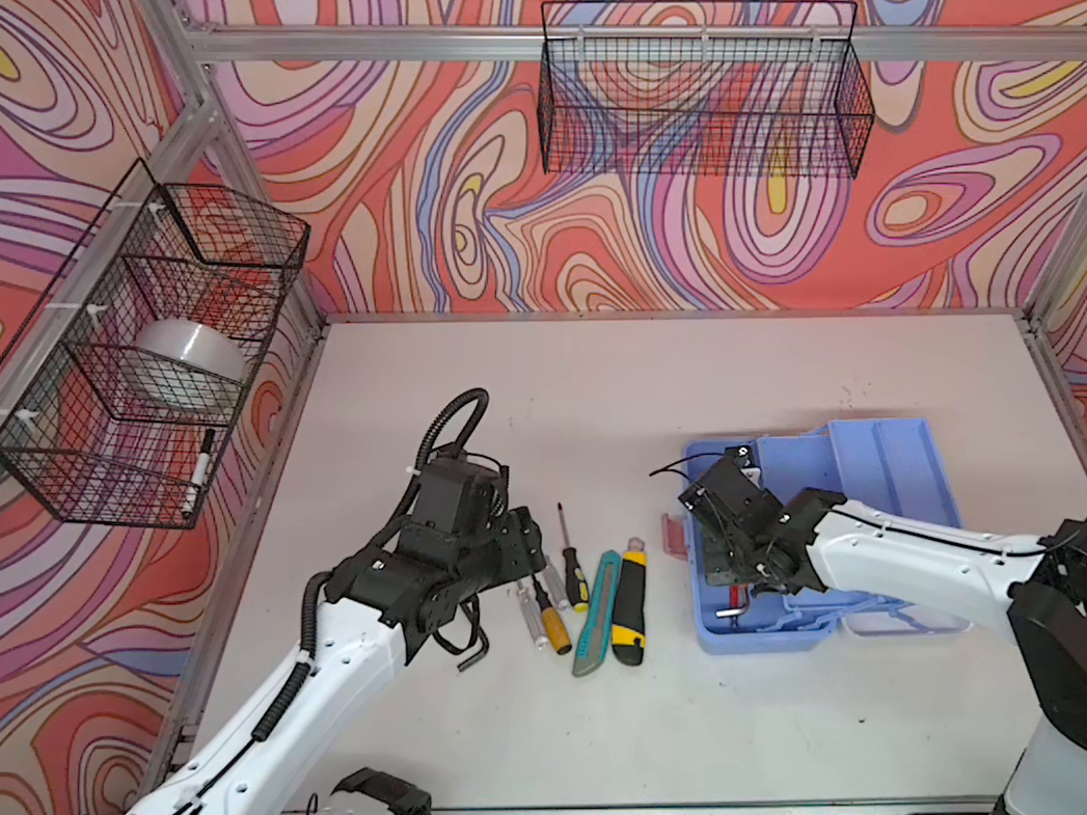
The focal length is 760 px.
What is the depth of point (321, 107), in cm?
100.4
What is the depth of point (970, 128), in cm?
104.6
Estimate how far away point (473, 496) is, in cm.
63.9
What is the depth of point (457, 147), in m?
1.06
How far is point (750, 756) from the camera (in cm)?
82.2
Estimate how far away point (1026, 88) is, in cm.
100.7
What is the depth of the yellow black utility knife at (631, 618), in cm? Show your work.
Actual span: about 11.5 cm
Edges: (631, 569), (631, 667)
Span in pixels = 667 - 569 = 98 px
Depth = focal length * actual span / span in pixels = 760 * 11.5 / 98 = 89.2 cm
